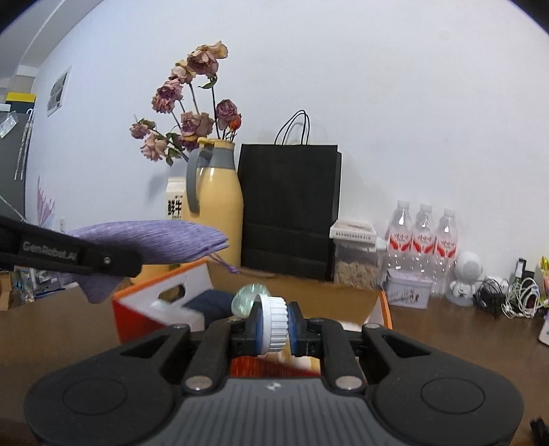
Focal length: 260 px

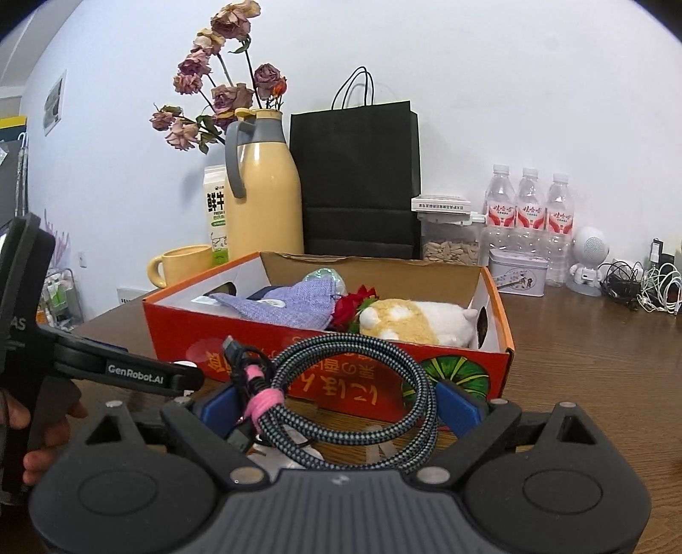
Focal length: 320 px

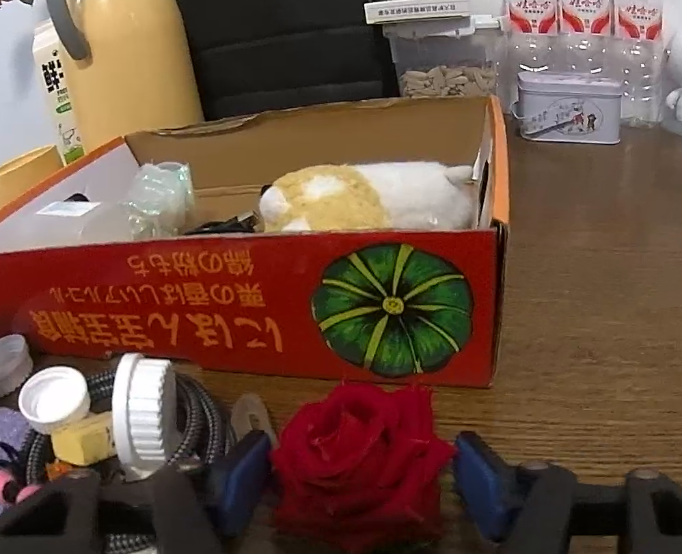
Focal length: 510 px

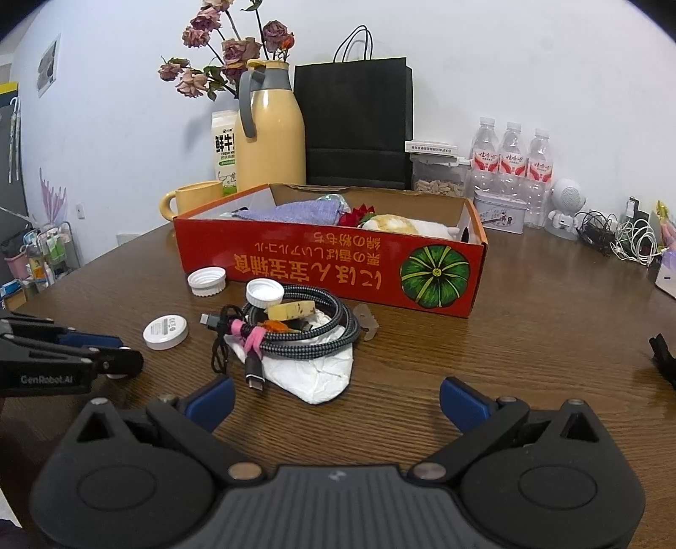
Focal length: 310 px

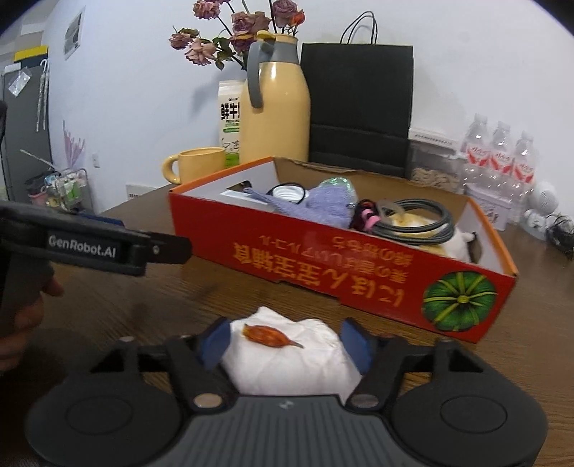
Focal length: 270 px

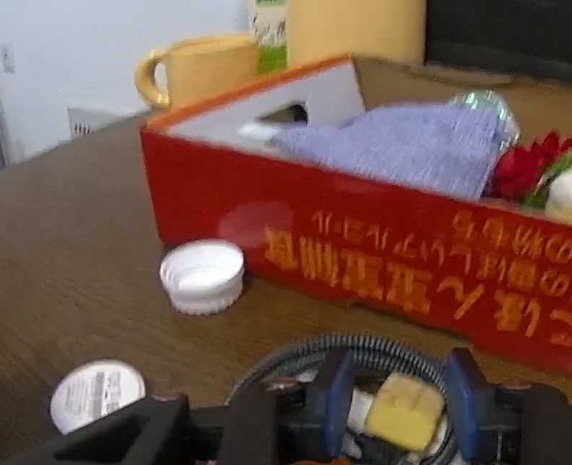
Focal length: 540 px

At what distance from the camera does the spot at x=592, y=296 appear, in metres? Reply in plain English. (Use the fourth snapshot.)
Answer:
The range from the camera to the spot at x=592, y=296 is 0.311 meters.
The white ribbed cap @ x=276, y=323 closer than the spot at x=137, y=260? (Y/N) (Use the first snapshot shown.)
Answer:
Y.
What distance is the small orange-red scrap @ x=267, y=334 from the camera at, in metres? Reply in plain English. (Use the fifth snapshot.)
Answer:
The z-distance from the camera to the small orange-red scrap @ x=267, y=334 is 0.161 meters.
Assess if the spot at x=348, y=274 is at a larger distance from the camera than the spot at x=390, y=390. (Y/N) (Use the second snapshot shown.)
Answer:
Y.
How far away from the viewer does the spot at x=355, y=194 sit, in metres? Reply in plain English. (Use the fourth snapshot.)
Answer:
The distance from the camera to the spot at x=355, y=194 is 0.464 meters.
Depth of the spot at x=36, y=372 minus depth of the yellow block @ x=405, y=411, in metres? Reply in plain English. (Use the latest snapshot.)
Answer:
The depth of the spot at x=36, y=372 exceeds that of the yellow block @ x=405, y=411 by 0.071 meters.
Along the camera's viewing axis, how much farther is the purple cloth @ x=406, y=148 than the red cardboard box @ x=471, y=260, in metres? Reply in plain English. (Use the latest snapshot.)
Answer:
The depth gap between the red cardboard box @ x=471, y=260 and the farther purple cloth @ x=406, y=148 is 0.074 meters.
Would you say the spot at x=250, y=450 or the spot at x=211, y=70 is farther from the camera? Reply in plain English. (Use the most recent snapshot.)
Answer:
Between the spot at x=250, y=450 and the spot at x=211, y=70, the one lying at greater depth is the spot at x=211, y=70.
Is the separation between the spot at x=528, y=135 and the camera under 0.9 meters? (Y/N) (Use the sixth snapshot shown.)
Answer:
Y.
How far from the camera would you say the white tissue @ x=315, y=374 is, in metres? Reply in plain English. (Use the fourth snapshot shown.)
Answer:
The white tissue @ x=315, y=374 sits 0.197 meters from the camera.
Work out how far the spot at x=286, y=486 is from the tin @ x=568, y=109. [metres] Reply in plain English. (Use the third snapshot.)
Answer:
The 3D distance between the spot at x=286, y=486 and the tin @ x=568, y=109 comes to 0.455 meters.
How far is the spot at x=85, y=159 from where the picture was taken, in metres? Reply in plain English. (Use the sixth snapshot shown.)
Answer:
The distance between the lens and the spot at x=85, y=159 is 0.465 meters.
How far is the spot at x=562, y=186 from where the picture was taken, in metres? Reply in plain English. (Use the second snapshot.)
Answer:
The scene depth at the spot at x=562, y=186 is 0.472 meters.
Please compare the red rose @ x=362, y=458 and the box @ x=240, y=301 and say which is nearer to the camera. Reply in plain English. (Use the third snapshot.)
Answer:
In the comparison between the red rose @ x=362, y=458 and the box @ x=240, y=301, the closer to the camera is the red rose.
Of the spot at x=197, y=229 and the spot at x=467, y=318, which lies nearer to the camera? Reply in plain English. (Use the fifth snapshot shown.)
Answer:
Looking at the spot at x=197, y=229 and the spot at x=467, y=318, what sits nearer the lens is the spot at x=467, y=318.
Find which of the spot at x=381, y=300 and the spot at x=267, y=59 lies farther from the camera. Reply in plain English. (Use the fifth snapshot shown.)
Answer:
Between the spot at x=267, y=59 and the spot at x=381, y=300, the one that lies farther from the camera is the spot at x=267, y=59.
